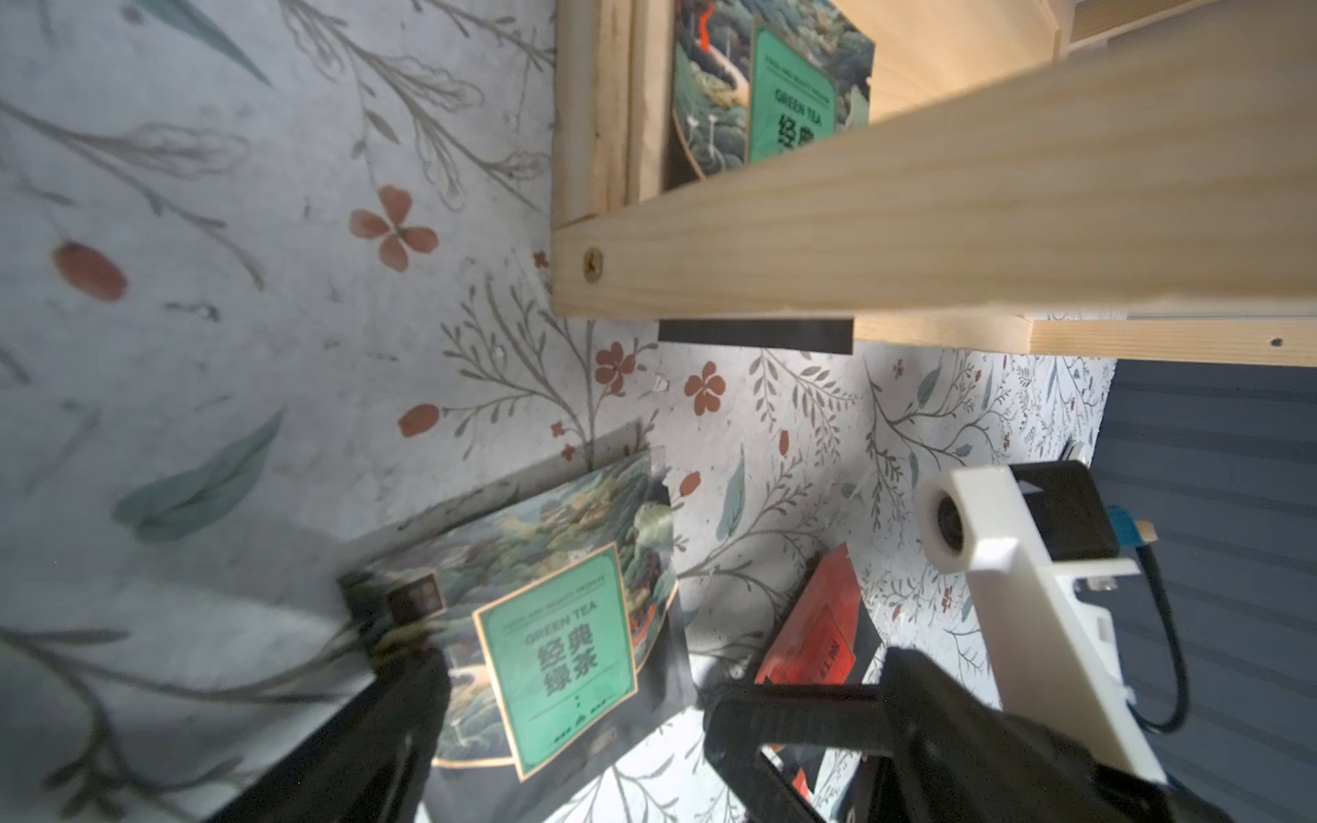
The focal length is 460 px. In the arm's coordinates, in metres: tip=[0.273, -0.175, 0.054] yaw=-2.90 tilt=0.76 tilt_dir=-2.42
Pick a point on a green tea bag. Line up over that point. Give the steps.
Green tea bag: pixel (563, 642)
Spot straight below the gripper: (566, 594)
Gap right in the image ≈ -0.001 m
Gap up in the image ≈ -0.013 m
Image right, in the arm's axes = (cos(yaw), sin(yaw)) = (cos(-2.90), sin(-2.90)) = (-0.971, -0.239)
Image up, in the arm's axes = (-sin(yaw), cos(yaw)) = (0.239, -0.971)
Move = gap right × image right + gap up × image up = -0.001 × (-0.971, -0.239) + (-0.013) × (0.239, -0.971) = (-0.002, 0.013) m
Target = tip + move = (0.273, -0.175) + (-0.002, 0.013) = (0.271, -0.162) m
Length of the move = √((-0.002)² + 0.013²) = 0.013 m
Lined up before moving (within 0.02 m)? 0.013 < 0.02, so yes
